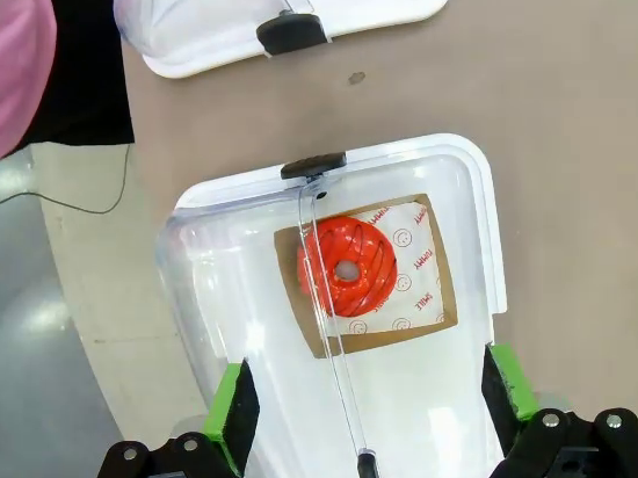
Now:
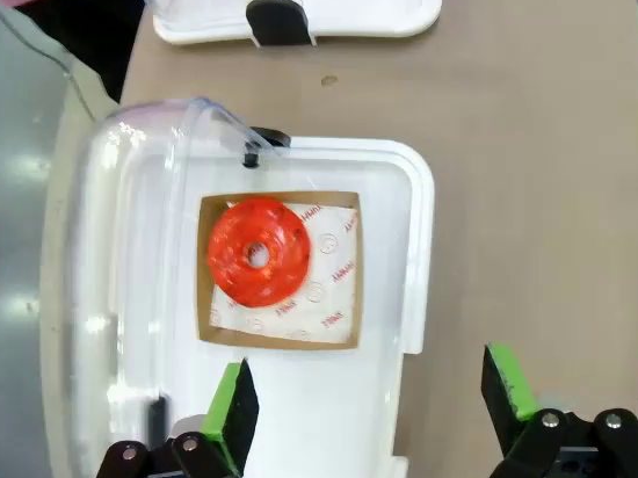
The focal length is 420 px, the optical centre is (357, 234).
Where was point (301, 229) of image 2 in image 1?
[380, 237]
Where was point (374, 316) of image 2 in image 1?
[458, 288]
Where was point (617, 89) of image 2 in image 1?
[625, 26]
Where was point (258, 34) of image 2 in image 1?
[271, 49]
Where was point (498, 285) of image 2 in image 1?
[553, 233]
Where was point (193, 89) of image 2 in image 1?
[214, 119]
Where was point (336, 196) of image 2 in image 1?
[403, 198]
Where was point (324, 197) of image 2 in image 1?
[390, 202]
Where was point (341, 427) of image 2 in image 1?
[449, 382]
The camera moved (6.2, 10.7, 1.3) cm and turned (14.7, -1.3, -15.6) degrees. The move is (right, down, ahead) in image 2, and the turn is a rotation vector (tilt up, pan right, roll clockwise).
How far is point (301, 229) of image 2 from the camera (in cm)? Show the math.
Match in image 1: (380, 237)
Lens distortion: small
With the camera's turn undone = (380, 237) rotated by (-14.7, 1.3, 15.6) degrees = (374, 354)
Parallax in y = 354 - 229 = 125 px
Pixels from centre = 354 - 234 = 120 px
Depth = (focal length * move down - pixels from centre * move ahead) / parallax = (420 * 10.7 - 120 * 1.3) / 125 = (4494 - 156) / 125 = 4338 / 125 = 34.7 cm
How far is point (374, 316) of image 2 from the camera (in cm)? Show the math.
Match in image 1: (458, 288)
Lens distortion: small
With the camera's turn undone = (458, 288) rotated by (-14.7, 1.3, 15.6) degrees = (441, 433)
Parallax in y = 433 - 316 = 117 px
Pixels from centre = 433 - 234 = 199 px
Depth = (focal length * move down - pixels from centre * move ahead) / parallax = (420 * 10.7 - 199 * 1.3) / 117 = (4494 - 258.7) / 117 = 4235.3 / 117 = 36.2 cm
